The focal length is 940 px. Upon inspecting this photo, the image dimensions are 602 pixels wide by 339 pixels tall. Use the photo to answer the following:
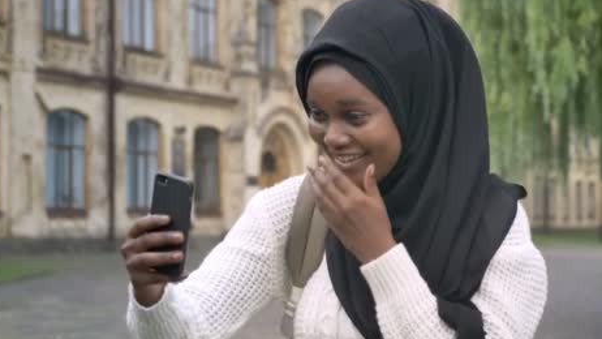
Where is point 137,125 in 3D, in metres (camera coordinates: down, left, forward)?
(-1.20, 4.50, 25.96)

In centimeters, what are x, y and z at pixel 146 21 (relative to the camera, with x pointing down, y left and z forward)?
(-411, 429, 2622)

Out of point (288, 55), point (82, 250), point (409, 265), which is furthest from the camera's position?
point (288, 55)

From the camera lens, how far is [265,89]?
29.2 m

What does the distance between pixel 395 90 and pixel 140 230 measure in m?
0.60

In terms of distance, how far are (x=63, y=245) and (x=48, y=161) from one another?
2130mm

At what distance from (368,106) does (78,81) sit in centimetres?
2274

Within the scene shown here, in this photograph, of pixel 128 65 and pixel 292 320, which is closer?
pixel 292 320

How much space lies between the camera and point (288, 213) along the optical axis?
2.24 meters

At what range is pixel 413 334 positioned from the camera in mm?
1861

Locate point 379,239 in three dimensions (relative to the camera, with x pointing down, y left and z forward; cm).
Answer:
(14, -16, 186)

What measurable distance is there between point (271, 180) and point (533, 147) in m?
19.2

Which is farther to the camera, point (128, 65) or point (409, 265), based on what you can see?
point (128, 65)

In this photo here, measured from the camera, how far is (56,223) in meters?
23.4

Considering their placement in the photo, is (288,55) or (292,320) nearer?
(292,320)

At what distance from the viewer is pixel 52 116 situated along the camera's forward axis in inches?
930

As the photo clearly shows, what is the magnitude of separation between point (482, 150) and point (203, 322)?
727mm

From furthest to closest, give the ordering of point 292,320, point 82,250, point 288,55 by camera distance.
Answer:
point 288,55 → point 82,250 → point 292,320

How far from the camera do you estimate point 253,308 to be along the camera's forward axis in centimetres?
222

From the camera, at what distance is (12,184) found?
73.3 ft

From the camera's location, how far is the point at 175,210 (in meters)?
1.83

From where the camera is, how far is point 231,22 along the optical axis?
2851 centimetres

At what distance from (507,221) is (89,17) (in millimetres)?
23380
